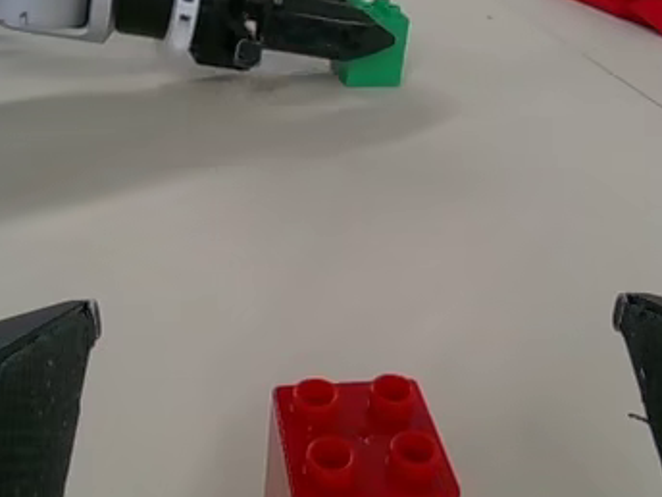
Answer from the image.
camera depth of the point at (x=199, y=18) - 353 mm
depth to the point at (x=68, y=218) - 275 mm
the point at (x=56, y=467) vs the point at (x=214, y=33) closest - The point at (x=56, y=467)
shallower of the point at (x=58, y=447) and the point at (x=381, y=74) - The point at (x=58, y=447)
